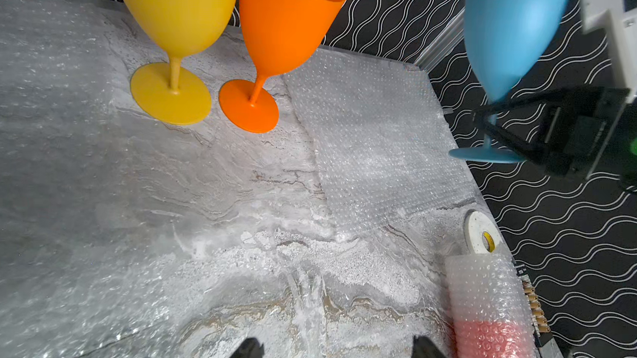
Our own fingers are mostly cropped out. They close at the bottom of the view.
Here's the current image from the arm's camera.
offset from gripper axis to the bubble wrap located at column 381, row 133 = right: 7.4 cm and up: 0.2 cm
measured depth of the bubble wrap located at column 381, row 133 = 45.8 cm
